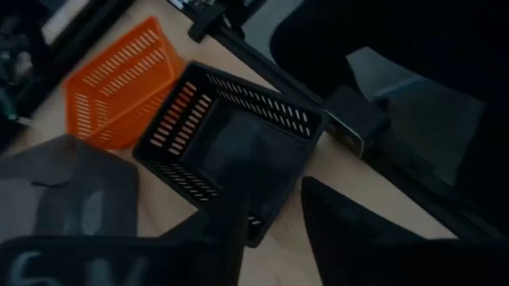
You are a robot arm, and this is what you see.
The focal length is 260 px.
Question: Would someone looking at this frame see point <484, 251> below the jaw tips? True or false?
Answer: True

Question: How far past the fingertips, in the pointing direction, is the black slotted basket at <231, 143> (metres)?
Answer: 0.164 m

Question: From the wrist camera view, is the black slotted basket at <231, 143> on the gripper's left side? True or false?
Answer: True

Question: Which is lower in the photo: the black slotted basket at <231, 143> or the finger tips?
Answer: The finger tips

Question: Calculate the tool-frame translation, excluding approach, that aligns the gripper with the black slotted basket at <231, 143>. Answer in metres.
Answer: 0.038 m left, 0.037 m down

